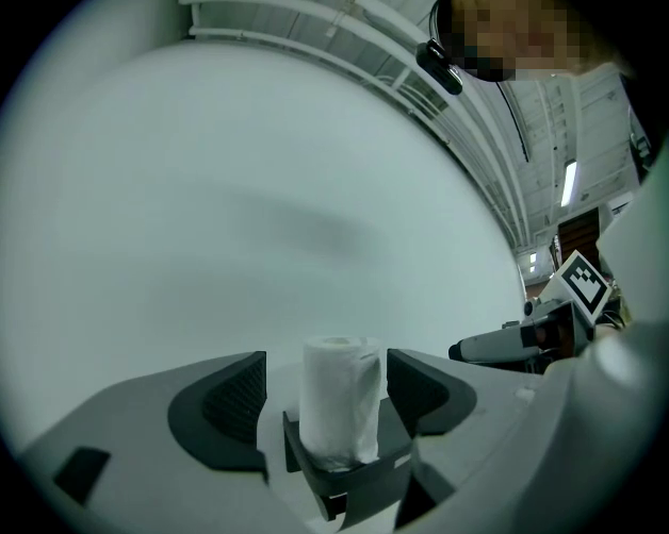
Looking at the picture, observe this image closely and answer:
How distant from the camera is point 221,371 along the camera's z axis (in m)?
0.061

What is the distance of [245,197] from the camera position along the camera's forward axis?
19.7 centimetres

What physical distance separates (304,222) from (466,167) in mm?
1861

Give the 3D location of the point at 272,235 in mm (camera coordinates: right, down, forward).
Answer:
(-83, -42, 203)

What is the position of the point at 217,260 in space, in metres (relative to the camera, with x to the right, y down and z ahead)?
(-0.136, -0.008, 0.163)

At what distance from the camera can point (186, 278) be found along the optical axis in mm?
141

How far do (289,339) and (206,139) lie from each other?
0.343 meters

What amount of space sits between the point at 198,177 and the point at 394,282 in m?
0.363

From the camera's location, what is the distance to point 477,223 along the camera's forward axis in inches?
34.14

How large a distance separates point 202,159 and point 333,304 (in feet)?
0.981

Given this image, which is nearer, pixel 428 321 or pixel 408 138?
pixel 428 321

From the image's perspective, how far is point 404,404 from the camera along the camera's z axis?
7.7 cm

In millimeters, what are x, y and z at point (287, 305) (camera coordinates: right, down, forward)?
(-58, 48, 189)

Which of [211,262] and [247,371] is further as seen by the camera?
[211,262]

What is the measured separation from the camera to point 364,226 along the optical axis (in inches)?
11.51

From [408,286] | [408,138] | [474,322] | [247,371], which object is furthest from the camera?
[408,138]

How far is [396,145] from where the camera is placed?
0.530 meters

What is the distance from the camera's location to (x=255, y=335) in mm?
163

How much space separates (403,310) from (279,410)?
253 mm

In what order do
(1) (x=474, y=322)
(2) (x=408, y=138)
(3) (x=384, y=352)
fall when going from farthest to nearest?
(2) (x=408, y=138), (1) (x=474, y=322), (3) (x=384, y=352)

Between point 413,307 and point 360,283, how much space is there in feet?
0.459

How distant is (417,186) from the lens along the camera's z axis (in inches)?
18.87

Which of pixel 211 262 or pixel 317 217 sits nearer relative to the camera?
pixel 211 262
